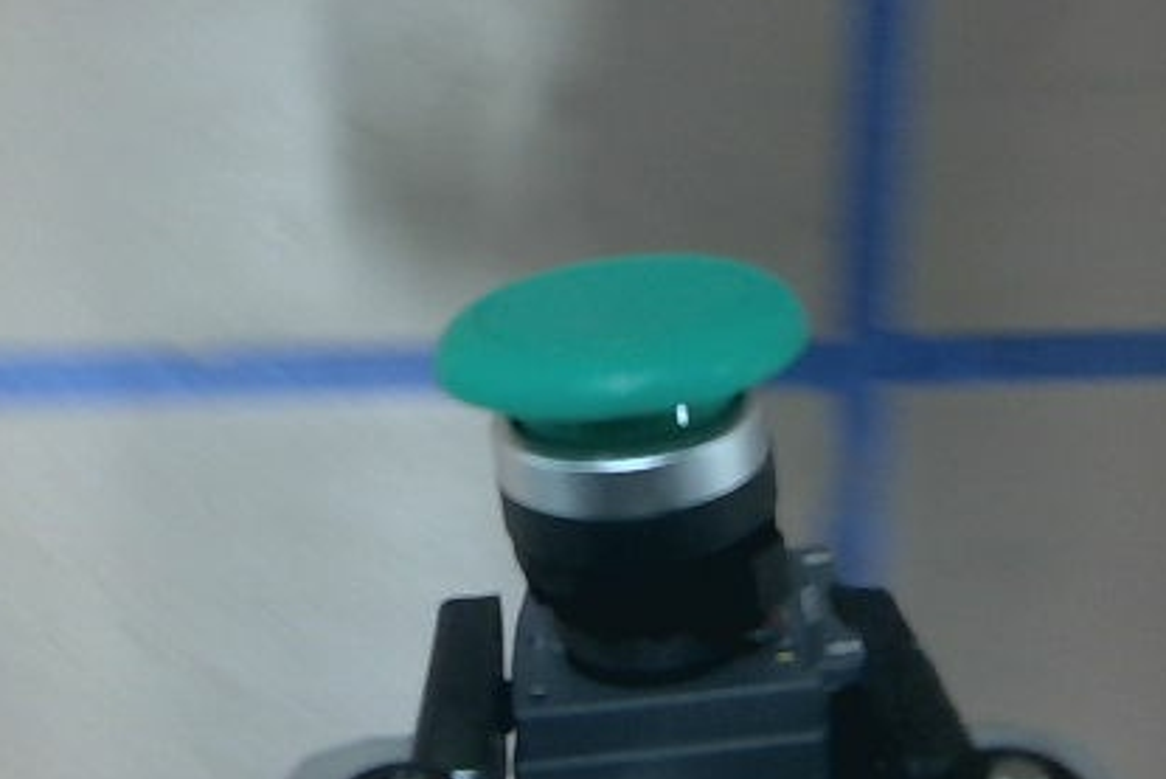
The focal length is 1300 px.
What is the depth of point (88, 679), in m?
0.241
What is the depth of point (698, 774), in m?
0.119
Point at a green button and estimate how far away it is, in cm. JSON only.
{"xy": [630, 352], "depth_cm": 13.4}
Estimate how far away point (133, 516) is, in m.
0.235
